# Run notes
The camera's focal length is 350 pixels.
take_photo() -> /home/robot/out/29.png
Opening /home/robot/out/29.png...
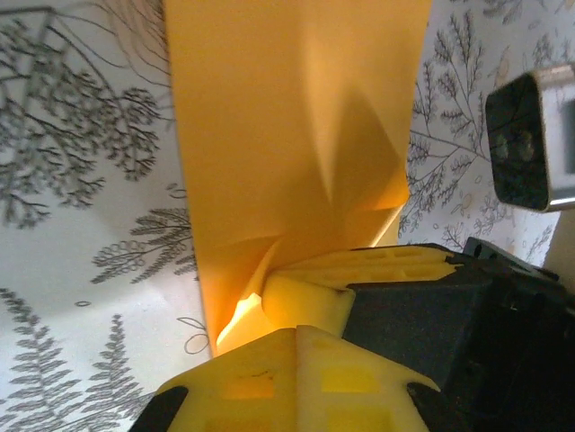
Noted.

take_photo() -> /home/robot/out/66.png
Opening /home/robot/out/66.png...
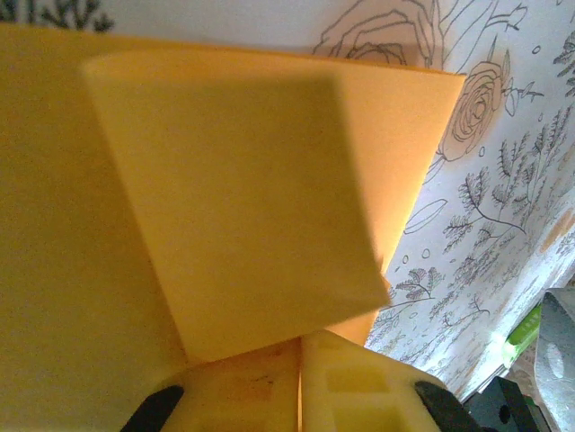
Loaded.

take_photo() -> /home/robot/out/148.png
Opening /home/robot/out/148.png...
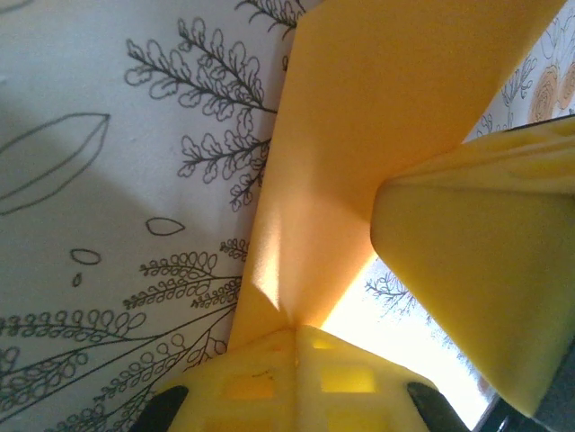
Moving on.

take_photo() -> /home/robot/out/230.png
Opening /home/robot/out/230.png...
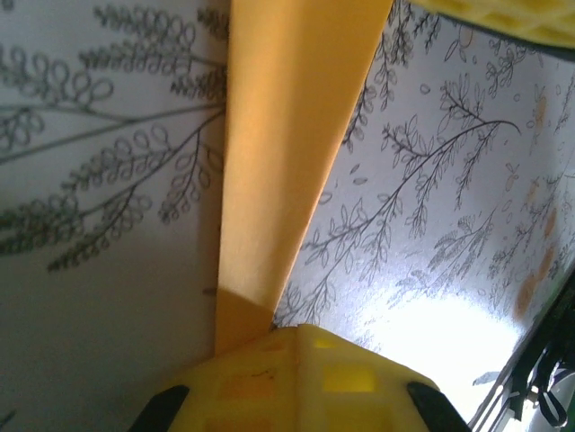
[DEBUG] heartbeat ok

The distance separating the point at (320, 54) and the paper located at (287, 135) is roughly 2 centimetres.
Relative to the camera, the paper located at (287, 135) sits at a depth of 7 centimetres.
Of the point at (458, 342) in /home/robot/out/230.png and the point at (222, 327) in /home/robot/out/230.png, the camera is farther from the point at (458, 342) in /home/robot/out/230.png.
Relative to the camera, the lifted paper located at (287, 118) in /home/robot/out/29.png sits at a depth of 11 centimetres.
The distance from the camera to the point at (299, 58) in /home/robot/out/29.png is 11 centimetres.
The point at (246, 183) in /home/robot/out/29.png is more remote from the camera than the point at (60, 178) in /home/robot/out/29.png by 3 centimetres.
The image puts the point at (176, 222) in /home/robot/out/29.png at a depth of 10 centimetres.
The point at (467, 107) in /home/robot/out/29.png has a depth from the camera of 17 centimetres.
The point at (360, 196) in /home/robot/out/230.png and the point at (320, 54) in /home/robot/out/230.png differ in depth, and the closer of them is the point at (320, 54) in /home/robot/out/230.png.
